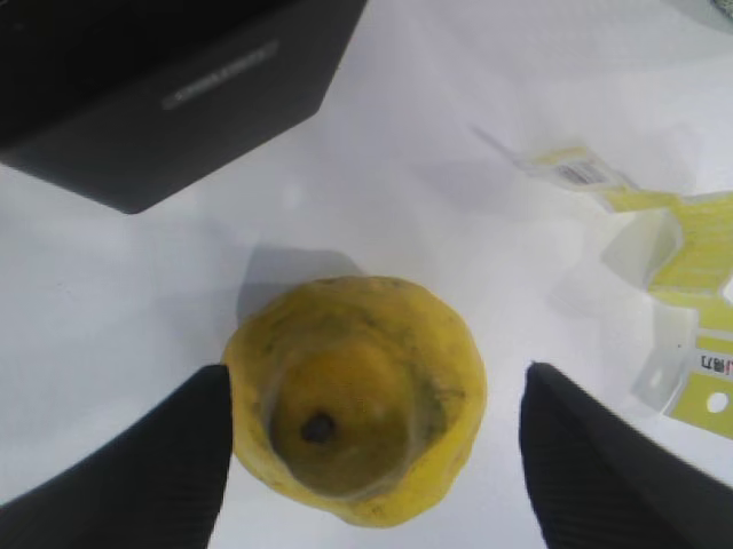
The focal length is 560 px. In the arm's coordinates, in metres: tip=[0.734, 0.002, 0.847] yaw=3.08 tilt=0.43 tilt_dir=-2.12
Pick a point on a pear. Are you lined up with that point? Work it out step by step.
Pear: at (361, 400)
Spot straight below the gripper: (377, 403)
Gap right in the image: about -0.005 m
Gap up in the image: about 0.004 m
Image right, in the arm's axes = (cos(yaw), sin(yaw)) = (cos(3.08), sin(3.08)) = (-0.998, 0.062)
Image up, in the arm's axes = (-sin(yaw), cos(yaw)) = (-0.062, -0.998)
Move = gap right * image right + gap up * image up = -0.005 * (-0.998, 0.062) + 0.004 * (-0.062, -0.998) = (0.005, -0.004) m
New position = tip + move = (0.734, 0.002) + (0.005, -0.004) = (0.739, -0.002) m
Length of the move = sqrt(0.005^2 + (-0.004)^2) = 0.006 m
Lined up (within 0.02 m)? 0.006 < 0.02, so yes
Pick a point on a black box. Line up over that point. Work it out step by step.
Black box: at (173, 93)
Spot straight below the gripper: (377, 403)
Gap right in the image: about -0.040 m
Gap up in the image: about 0.060 m
Image right, in the arm's axes = (cos(yaw), sin(yaw)) = (cos(3.08), sin(3.08)) = (-0.998, 0.062)
Image up, in the arm's axes = (-sin(yaw), cos(yaw)) = (-0.062, -0.998)
Move = gap right * image right + gap up * image up = -0.040 * (-0.998, 0.062) + 0.060 * (-0.062, -0.998) = (0.036, -0.062) m
New position = tip + move = (0.734, 0.002) + (0.036, -0.062) = (0.770, -0.060) m
Length of the move = sqrt(0.036^2 + (-0.062)^2) = 0.072 m
Lined up before moving (within 0.02 m)? 0.072 >= 0.02, so no
